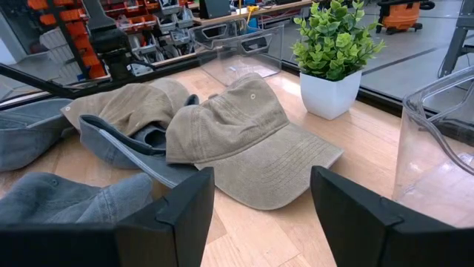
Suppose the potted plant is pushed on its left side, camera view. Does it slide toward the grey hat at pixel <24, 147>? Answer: no
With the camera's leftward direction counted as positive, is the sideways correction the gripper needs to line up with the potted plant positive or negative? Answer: negative
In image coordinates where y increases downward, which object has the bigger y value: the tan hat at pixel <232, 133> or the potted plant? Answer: the tan hat
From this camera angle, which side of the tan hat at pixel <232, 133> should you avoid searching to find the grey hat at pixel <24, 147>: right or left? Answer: right
